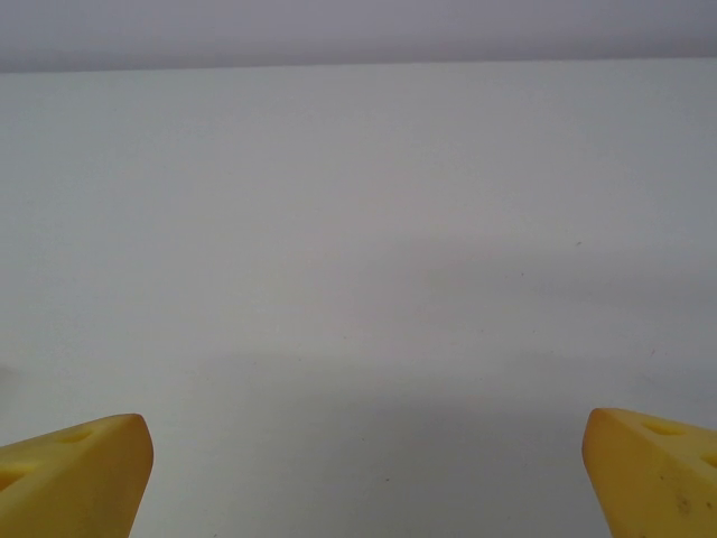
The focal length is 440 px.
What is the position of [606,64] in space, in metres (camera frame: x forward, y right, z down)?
(0.364, 0.207, -0.171)

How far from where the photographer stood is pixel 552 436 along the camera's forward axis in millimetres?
163

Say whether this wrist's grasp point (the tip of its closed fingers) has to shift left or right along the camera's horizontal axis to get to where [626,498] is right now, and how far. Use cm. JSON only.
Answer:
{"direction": "right", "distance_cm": 4.9}

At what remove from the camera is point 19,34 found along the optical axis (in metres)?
0.443

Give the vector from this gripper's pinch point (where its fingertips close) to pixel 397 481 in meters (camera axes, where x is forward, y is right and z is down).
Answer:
(0.064, 0.012, 0.041)

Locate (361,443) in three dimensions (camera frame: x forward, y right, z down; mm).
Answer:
(168, 0, 67)

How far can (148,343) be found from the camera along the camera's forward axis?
0.208 m

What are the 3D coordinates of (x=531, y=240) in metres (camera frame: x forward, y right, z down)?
(0.234, 0.091, -0.015)

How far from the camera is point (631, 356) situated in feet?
0.599

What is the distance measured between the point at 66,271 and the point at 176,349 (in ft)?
0.321

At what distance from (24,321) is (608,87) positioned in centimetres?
41.9

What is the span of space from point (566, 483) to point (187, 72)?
0.450 m

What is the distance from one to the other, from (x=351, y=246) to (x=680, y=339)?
15.9 centimetres

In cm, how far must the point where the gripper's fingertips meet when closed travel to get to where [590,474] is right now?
5.0

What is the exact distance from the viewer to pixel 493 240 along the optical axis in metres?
0.236

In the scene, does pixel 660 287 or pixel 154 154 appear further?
pixel 154 154

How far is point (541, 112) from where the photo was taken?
32.1cm

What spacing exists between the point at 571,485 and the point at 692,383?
2.71 inches

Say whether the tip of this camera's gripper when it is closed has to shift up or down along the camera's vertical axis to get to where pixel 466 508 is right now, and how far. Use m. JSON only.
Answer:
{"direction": "down", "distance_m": 0.047}

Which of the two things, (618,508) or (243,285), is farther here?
(243,285)

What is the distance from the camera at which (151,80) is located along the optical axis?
1.371 feet

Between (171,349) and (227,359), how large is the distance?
0.029m

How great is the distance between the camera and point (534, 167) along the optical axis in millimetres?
276

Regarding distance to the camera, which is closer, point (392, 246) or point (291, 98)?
point (392, 246)

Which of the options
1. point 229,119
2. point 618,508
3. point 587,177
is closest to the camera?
point 618,508

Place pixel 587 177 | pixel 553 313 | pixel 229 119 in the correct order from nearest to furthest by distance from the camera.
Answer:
pixel 553 313
pixel 587 177
pixel 229 119

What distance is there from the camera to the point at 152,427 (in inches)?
7.05
